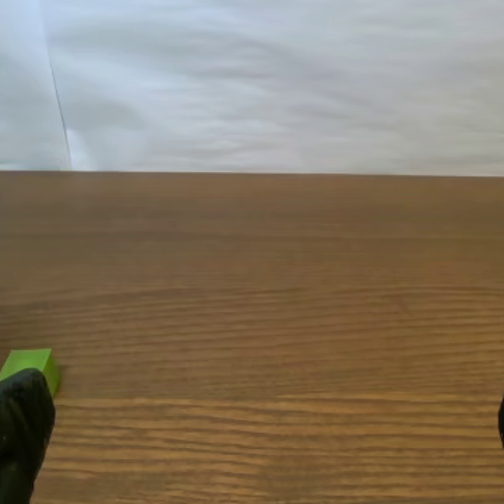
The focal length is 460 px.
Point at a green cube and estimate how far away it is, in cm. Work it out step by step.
Pixel: (25, 359)
Opposite edges: (6, 359), (59, 374)
Size in pixels = √((59 - 6)² + (374 - 359)²) = 55 px
Real size ≈ 3.5 cm
Distance from the camera = focal length × real size / size in pixels = 460 × 3.5 / 55 = 29.3 cm
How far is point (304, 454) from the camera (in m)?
0.280
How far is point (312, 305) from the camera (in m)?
0.403
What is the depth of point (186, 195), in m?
0.580
